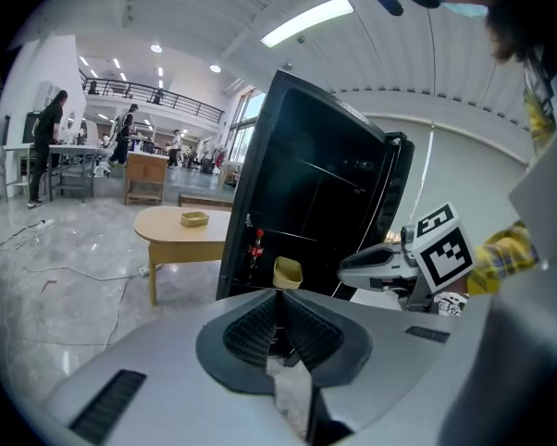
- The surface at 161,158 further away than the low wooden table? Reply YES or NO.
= YES
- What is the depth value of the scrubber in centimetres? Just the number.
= Not in the image
